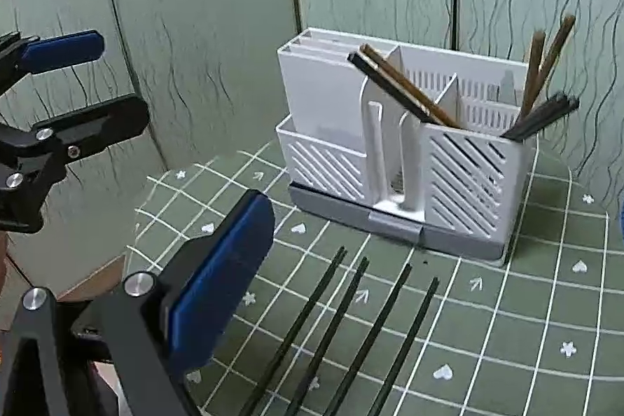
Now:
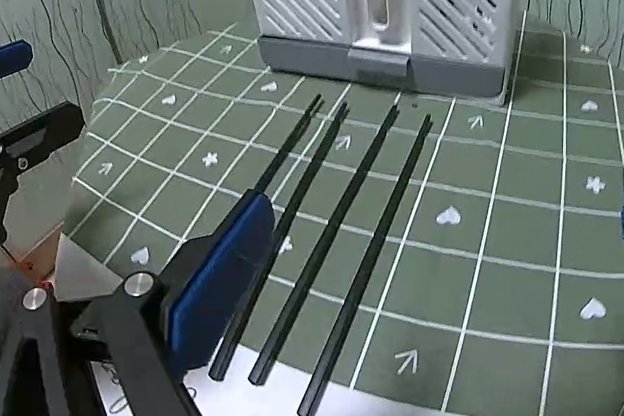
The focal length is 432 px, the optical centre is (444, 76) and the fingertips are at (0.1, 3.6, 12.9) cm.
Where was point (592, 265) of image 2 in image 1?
out of view
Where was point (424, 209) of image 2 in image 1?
[425, 364]
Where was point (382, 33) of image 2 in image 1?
[399, 203]
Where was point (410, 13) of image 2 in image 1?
[424, 191]
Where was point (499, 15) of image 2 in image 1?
[502, 208]
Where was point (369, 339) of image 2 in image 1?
out of view
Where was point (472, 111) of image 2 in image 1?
[474, 272]
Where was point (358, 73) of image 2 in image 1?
[377, 228]
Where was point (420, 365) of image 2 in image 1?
out of view
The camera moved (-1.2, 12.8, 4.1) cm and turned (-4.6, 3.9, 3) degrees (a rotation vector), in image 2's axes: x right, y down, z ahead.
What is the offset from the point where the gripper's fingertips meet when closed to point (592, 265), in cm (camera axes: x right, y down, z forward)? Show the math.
In image 1: out of view, so can't triangulate
Estimated depth ~ 23.8 cm
Right of the camera ~ 9.1 cm
Down from the camera ~ 11.7 cm
Offset = (right, down, depth) - fingertips = (9.1, 11.7, 23.8) - (0.1, 3.6, 12.9) = (9.0, 8.1, 10.9) cm
Between the fingers? no
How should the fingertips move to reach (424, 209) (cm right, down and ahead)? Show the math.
In image 1: (425, 364)
Lens distortion: too large to triangulate
Estimated depth ~ 27.6 cm
Right of the camera ~ -1.3 cm
Down from the camera ~ 8.7 cm
Offset = (right, down, depth) - fingertips = (-1.3, 8.7, 27.6) - (0.1, 3.6, 12.9) = (-1.4, 5.1, 14.7) cm
Between the fingers? no
